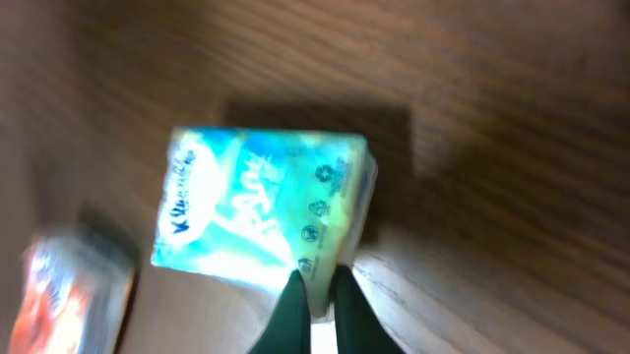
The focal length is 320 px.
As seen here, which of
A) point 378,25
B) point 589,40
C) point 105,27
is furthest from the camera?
point 105,27

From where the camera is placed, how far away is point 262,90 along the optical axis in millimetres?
129

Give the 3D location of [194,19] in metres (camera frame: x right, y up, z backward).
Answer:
(-0.052, 0.069, -0.139)

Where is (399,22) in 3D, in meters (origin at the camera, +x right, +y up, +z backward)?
(0.029, 0.052, -0.107)

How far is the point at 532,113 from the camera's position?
0.095 metres

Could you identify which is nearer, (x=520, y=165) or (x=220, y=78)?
(x=520, y=165)

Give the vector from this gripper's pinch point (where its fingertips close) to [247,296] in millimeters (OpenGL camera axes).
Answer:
(-29, -19, -47)

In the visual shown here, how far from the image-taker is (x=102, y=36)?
0.163 meters

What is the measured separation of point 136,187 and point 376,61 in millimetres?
132

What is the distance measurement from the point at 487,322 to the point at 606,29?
9.3cm

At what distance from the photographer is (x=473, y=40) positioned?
0.099m

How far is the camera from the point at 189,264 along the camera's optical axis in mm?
102

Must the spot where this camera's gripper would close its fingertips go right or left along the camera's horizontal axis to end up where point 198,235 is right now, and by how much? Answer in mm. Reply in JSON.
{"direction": "left", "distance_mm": 36}

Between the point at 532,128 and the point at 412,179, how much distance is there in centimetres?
3.8

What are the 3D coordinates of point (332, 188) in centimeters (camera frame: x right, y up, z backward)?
(0.6, -0.3, -8.8)

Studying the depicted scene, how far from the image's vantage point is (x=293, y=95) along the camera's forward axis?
0.124m

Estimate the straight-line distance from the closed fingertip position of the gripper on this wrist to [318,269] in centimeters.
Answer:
1.2

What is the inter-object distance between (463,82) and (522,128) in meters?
0.023

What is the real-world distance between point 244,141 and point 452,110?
67 millimetres

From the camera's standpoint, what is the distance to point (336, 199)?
0.290 ft

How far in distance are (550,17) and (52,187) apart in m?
0.252

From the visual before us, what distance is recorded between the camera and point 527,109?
95mm

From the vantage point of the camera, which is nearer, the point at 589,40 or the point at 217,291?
the point at 589,40

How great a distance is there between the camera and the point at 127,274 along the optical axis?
167mm

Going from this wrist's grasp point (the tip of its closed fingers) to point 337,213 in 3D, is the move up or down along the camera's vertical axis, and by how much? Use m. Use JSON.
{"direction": "up", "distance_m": 0.024}

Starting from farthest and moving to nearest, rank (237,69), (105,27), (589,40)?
(105,27) → (237,69) → (589,40)

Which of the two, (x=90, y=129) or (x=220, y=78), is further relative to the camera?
(x=90, y=129)
